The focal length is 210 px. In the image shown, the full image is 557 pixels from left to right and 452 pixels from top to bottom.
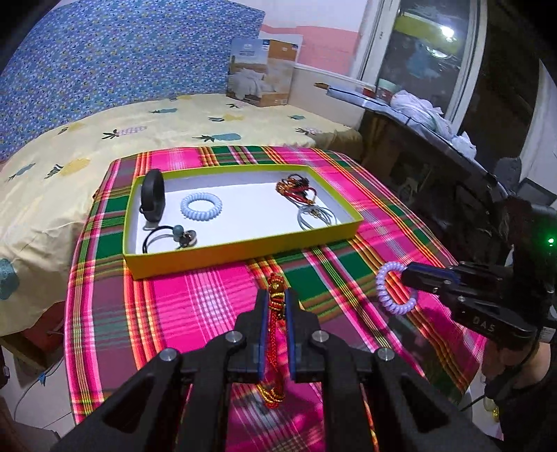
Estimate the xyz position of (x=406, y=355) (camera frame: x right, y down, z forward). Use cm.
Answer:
(13.7, 12.1, 16.8)

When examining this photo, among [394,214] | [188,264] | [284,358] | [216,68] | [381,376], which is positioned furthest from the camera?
[216,68]

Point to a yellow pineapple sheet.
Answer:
[87, 139]

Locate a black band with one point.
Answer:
(153, 200)

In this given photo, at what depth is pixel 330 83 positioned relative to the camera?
1149 mm

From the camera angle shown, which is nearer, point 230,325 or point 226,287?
point 230,325

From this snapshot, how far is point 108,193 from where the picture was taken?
0.246 metres

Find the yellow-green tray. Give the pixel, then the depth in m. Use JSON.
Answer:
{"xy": [244, 249], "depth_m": 0.204}

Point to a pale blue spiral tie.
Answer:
[201,206]

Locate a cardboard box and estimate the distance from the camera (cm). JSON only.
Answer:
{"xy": [261, 75], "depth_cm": 110.5}

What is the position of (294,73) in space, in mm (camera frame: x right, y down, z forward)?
(144, -1239, 1243)

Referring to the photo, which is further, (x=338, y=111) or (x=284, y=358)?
(x=338, y=111)

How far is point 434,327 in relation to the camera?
0.647 feet

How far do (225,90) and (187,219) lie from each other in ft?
5.326

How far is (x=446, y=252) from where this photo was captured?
33.0 centimetres

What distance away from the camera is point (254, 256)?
0.220 meters

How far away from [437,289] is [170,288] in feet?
0.781

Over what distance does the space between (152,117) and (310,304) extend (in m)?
1.095

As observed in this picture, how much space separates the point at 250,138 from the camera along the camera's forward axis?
706 mm

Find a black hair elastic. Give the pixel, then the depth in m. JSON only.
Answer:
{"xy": [171, 236], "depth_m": 0.219}

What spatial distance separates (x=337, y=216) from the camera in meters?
0.312

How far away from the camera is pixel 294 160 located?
0.443 metres

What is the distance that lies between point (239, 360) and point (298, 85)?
1716 millimetres
